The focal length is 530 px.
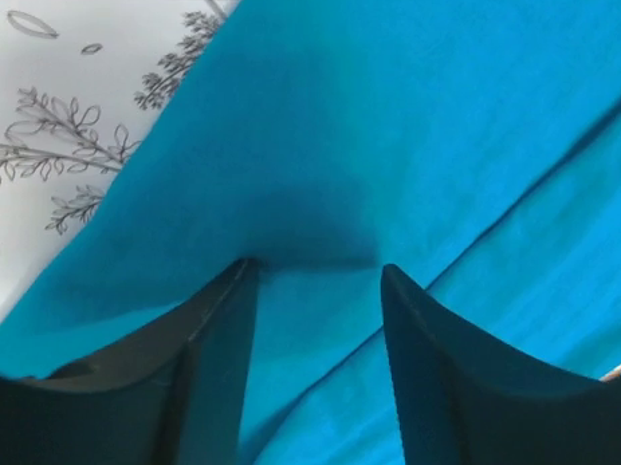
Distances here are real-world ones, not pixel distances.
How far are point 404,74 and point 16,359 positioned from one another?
0.437 ft

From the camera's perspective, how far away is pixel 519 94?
0.427 feet

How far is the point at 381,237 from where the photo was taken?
0.150m

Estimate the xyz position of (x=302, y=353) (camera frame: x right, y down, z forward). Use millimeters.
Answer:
(-3, 39, 173)

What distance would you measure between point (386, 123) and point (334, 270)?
0.047 m

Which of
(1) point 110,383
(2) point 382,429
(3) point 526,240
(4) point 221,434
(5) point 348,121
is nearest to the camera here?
(1) point 110,383

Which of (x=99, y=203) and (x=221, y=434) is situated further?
(x=99, y=203)

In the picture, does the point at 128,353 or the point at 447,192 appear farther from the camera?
the point at 447,192

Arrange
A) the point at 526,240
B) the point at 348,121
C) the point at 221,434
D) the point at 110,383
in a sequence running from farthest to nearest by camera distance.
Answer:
1. the point at 526,240
2. the point at 348,121
3. the point at 221,434
4. the point at 110,383

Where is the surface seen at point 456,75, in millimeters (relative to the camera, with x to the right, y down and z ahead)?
(35, -38, 124)

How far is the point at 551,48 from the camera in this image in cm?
12.4

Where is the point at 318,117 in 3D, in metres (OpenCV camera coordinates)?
(0.002, -0.027, 0.124)

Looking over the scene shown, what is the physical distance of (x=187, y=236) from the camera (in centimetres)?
13.8

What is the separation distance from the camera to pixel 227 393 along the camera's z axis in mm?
104

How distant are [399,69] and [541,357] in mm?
131

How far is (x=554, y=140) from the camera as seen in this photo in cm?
14.2

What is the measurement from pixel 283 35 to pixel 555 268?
11.5 cm

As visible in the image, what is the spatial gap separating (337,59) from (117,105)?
50mm

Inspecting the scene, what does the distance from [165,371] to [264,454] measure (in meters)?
0.139

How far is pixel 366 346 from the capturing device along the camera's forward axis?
0.583 feet

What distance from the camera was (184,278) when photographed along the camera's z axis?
0.477 ft

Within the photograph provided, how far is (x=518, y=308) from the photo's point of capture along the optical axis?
0.175 metres

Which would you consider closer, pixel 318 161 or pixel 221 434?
pixel 221 434
